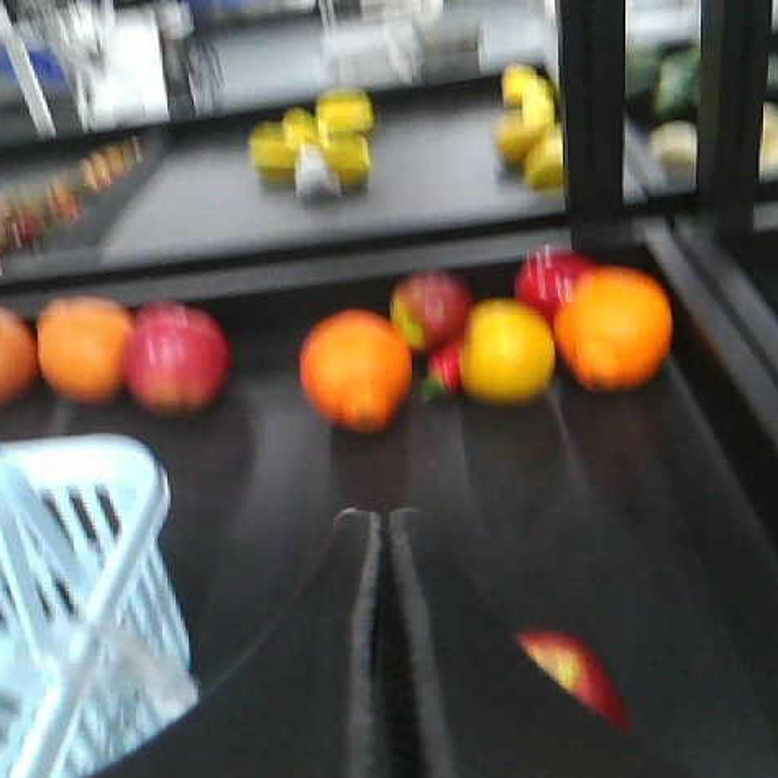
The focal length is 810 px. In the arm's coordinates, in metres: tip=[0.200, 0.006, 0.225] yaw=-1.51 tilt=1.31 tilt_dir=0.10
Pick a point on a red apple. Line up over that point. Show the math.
Red apple: pixel (575, 670)
Going straight down, the gripper lands: below the image
Error right in the image ≈ 0.051 m
Error up in the image ≈ 0.135 m
Image right, in the arm's axes = (cos(yaw), sin(yaw)) = (cos(-1.51), sin(-1.51)) = (0.061, -0.998)
Image up, in the arm's axes = (-sin(yaw), cos(yaw)) = (0.998, 0.061)
Move = error right × image right + error up × image up = 0.051 × (0.061, -0.998) + 0.135 × (0.998, 0.061) = (0.138, -0.043) m
New position = tip + move = (0.200, 0.006) + (0.138, -0.043) = (0.338, -0.037) m
Distance to move = √(0.138² + (-0.043)²) = 0.145 m
Lined up before moving (within 0.02 m)? 0.145 ≥ 0.02, so no
